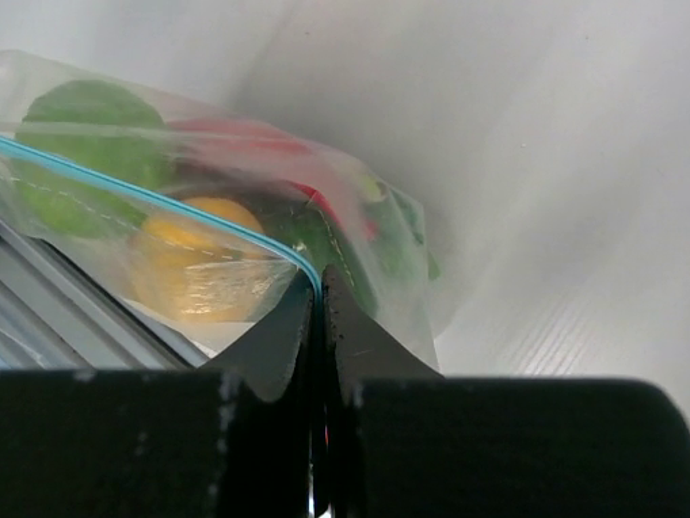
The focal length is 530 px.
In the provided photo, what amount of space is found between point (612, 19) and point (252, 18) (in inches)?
9.78

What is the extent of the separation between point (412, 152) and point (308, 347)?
0.952ft

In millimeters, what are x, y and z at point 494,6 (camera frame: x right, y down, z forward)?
(100, -170, 353)

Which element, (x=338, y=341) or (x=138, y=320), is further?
(x=138, y=320)

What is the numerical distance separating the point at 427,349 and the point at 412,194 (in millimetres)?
103

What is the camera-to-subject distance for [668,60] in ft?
1.079

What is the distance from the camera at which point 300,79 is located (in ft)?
1.253

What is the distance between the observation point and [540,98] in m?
0.345

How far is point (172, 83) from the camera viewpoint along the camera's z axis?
1.331 ft

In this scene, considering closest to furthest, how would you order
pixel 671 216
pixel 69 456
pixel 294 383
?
pixel 69 456
pixel 294 383
pixel 671 216

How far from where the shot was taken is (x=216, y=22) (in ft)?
1.309

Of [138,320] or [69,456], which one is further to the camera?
[138,320]

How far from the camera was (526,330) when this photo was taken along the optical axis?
344 millimetres

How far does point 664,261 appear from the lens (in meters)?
0.328

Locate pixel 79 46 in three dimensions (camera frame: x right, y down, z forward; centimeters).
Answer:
(-22.4, -17.9, 42.7)

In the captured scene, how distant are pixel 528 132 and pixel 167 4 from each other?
29.5 cm

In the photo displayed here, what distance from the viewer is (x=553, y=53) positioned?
1.128 feet

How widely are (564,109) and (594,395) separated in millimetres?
348

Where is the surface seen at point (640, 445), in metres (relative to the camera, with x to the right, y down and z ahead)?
(0.018, 0.011, 0.033)

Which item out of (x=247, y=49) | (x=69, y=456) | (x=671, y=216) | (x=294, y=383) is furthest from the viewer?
(x=247, y=49)

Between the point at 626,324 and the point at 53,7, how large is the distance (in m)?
0.507

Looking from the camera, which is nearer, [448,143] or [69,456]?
[69,456]

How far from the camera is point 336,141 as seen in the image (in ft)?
1.228
